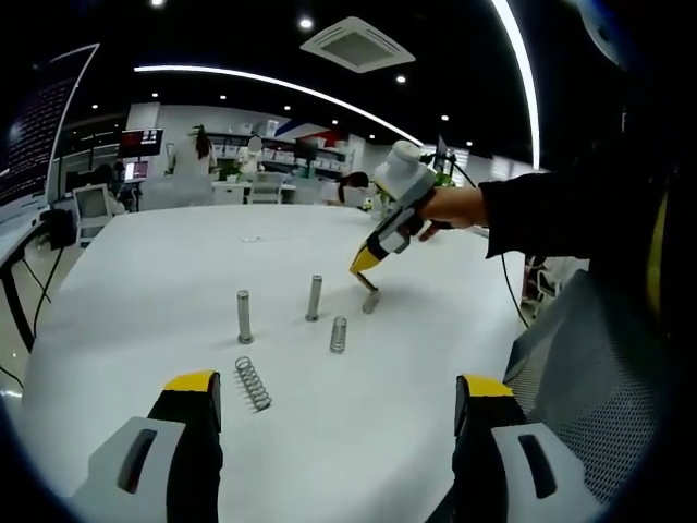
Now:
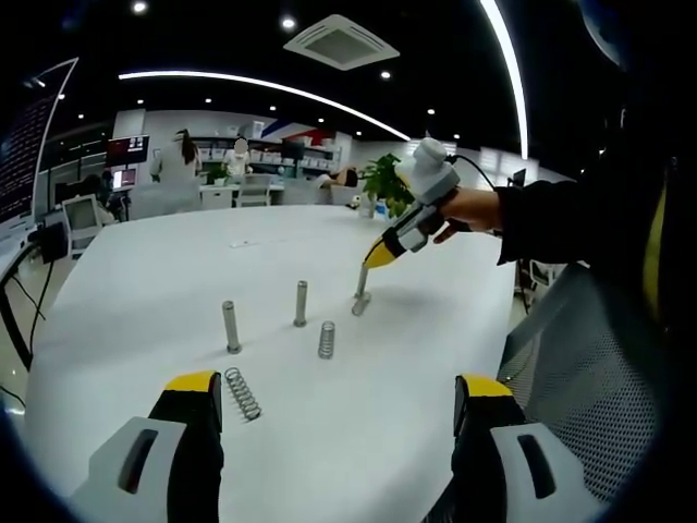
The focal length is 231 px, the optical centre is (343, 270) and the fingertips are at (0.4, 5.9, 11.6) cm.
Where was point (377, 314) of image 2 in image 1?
[388, 312]
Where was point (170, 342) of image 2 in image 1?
[180, 330]
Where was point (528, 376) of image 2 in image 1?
[533, 380]
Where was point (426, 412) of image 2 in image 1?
[431, 410]
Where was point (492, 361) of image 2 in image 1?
[496, 363]
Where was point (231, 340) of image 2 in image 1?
[243, 330]
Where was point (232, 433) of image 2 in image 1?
[240, 423]
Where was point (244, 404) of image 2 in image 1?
[254, 394]
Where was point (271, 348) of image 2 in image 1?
[283, 340]
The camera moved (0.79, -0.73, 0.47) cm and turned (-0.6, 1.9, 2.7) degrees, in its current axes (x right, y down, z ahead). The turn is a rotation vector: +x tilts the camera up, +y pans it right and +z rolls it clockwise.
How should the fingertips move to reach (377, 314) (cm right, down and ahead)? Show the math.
Same point in image 1: (388, 312)
Lens distortion: small
Corrected for the turn = (388, 312) rotated by (0.6, -1.9, -2.7) degrees = (382, 307)
Shift in y = 307 - 314 = -7 px, too small to triangulate
Depth by eye ≈ 33.5 cm
Right of the camera ≈ 5.1 cm
Down from the camera ≈ 6.4 cm
From the fingertips = (right, down, depth) - fingertips = (5.1, 6.4, 33.5) - (0.4, 5.9, 11.6) = (4.7, 0.5, 21.9) cm
Between the fingers? no
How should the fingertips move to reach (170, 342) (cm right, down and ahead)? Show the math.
Same point in image 1: (180, 330)
Lens distortion: too large to triangulate
Depth by eye ≈ 20.0 cm
Right of the camera ≈ -19.7 cm
Down from the camera ≈ 8.2 cm
From the fingertips = (right, down, depth) - fingertips = (-19.7, 8.2, 20.0) - (0.4, 5.9, 11.6) = (-20.1, 2.3, 8.4) cm
Between the fingers? no
